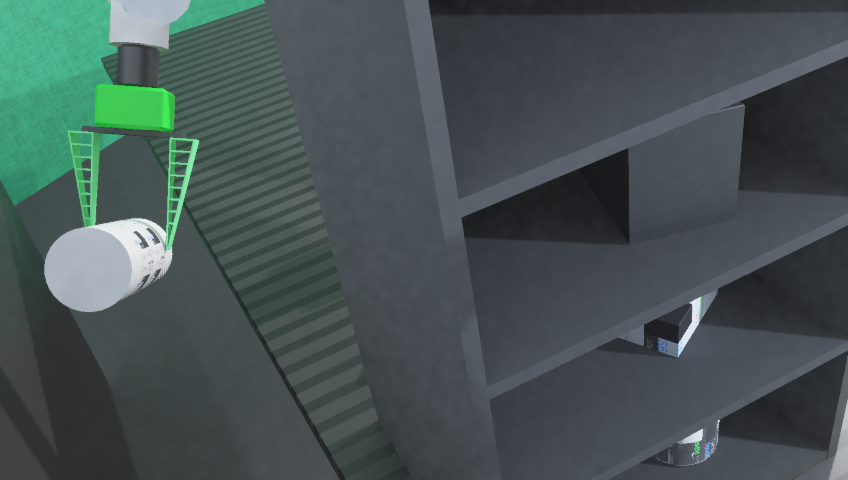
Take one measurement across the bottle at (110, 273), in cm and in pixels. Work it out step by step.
True size ≈ 7.2 cm
Edge pixels: (100, 224), (116, 302)
Size in the image = √((116 - 100)² + (302 - 224)²) = 80 px
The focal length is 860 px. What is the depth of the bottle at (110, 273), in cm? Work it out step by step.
Distance = focal length · true size / size in the image = 860 · 7.2 / 80 = 77.4 cm
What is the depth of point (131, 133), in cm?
90.2
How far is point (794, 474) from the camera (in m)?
0.809
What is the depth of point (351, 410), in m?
0.964
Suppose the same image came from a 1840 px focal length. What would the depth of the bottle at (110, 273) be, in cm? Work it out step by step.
Distance = focal length · true size / size in the image = 1840 · 7.2 / 80 = 165.6 cm
